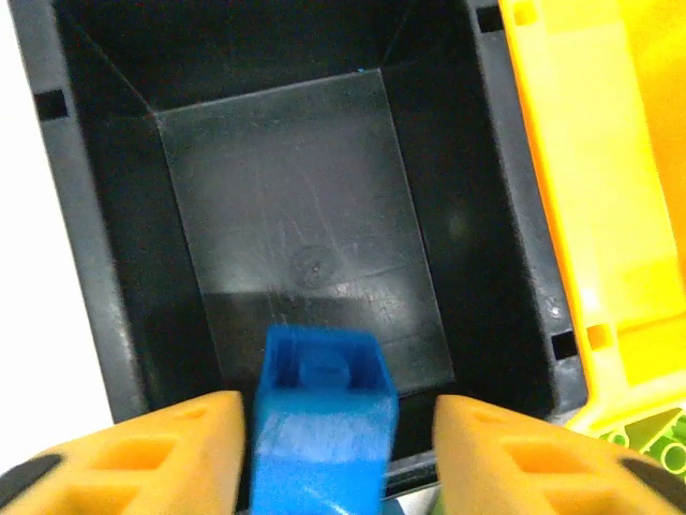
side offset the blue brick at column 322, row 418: 0.4 cm to the left
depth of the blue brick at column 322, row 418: 9.8 cm
